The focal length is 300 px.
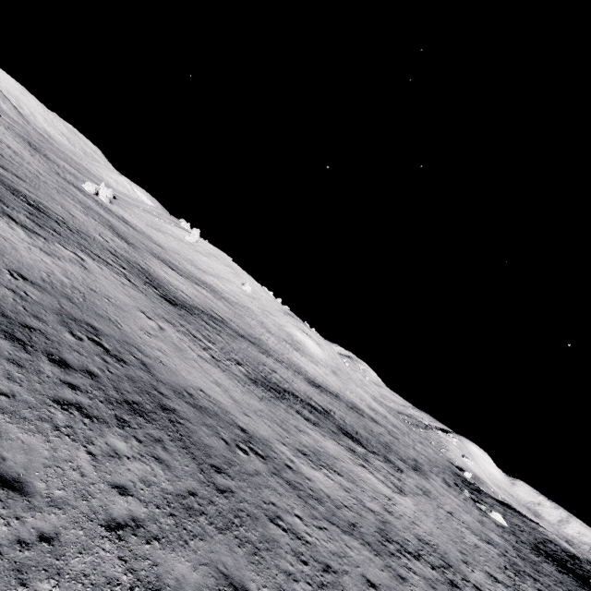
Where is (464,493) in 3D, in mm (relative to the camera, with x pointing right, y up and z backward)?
(32973, -38543, -57500)

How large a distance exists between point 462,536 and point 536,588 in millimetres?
11018

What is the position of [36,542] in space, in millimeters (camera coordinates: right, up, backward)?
(-4797, -4575, -5473)

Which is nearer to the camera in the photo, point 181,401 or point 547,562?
point 181,401

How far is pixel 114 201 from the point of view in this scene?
7812 cm

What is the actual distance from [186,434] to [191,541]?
446cm

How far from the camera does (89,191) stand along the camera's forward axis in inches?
2601

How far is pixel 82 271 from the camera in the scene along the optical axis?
66.8ft

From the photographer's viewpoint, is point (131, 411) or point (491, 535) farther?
point (491, 535)

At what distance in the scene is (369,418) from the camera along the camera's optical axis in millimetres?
61031

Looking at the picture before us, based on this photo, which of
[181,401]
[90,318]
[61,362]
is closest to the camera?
[61,362]

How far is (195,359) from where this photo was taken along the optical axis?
66.4 ft

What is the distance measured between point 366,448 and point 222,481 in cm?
2651

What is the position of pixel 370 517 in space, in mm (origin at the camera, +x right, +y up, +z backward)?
(4306, -12706, -16906)

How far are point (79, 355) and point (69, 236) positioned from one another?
2016cm

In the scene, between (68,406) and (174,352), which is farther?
(174,352)

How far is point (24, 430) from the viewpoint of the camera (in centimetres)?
725

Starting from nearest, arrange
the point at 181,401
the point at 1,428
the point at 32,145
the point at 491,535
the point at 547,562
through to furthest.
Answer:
the point at 1,428, the point at 181,401, the point at 491,535, the point at 547,562, the point at 32,145

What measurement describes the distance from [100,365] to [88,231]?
1137 inches

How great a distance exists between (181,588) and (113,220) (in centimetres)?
6217

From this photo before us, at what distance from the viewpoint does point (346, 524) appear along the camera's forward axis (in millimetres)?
14266

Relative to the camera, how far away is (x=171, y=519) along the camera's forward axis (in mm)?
7859

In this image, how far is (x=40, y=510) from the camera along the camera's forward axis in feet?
19.6
